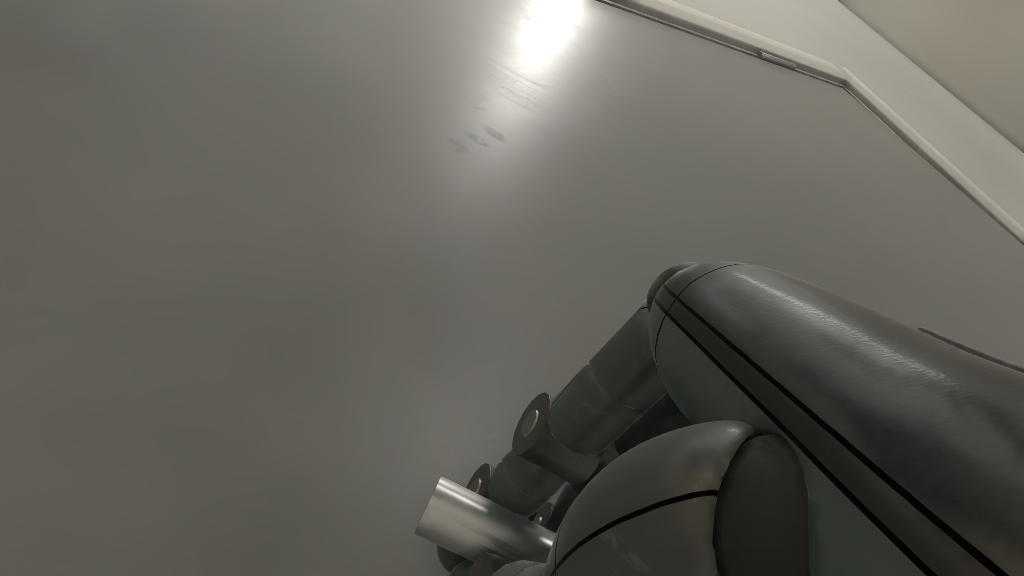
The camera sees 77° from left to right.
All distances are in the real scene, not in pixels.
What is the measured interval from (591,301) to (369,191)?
0.137 m

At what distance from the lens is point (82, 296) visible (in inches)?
9.17

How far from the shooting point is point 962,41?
5.640 feet

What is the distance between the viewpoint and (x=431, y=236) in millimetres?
345

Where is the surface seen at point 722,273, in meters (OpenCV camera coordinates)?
(0.041, -0.003, 0.125)

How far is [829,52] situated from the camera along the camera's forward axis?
1.325m

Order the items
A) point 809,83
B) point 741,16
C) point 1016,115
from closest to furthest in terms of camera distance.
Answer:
point 809,83
point 741,16
point 1016,115

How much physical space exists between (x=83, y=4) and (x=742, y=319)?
39.7cm

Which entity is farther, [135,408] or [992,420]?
[135,408]

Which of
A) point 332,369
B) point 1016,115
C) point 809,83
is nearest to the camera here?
point 332,369

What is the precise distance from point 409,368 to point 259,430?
2.68 inches

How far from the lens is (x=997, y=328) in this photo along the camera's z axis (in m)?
0.638

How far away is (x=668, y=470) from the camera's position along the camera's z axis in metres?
0.090

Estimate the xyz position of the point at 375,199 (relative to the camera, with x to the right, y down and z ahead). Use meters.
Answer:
(-0.073, -0.047, 0.346)

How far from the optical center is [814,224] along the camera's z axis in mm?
614

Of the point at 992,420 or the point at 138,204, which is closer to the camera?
the point at 992,420

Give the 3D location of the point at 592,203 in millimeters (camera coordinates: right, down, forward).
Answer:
(56, -58, 449)

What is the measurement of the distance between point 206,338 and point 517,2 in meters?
0.554

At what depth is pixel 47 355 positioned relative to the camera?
21.3cm

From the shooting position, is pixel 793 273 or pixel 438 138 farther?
pixel 793 273

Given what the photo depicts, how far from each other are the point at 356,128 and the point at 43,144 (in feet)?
0.515

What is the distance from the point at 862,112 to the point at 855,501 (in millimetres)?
1193

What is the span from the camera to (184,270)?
260mm
